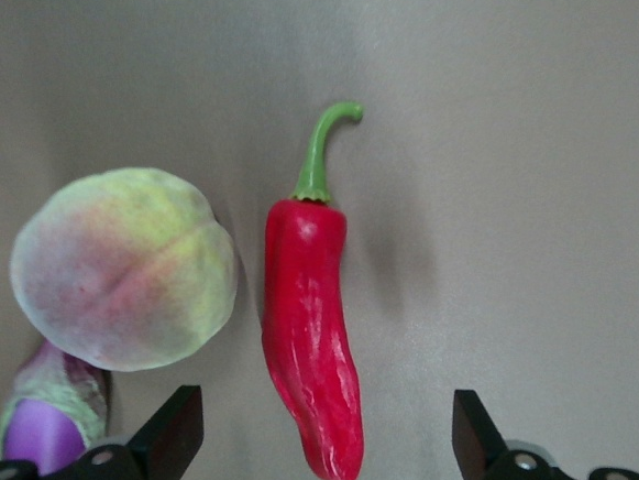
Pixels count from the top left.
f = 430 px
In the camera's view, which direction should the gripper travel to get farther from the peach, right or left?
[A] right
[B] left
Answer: A
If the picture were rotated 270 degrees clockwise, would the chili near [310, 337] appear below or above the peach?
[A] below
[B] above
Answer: B
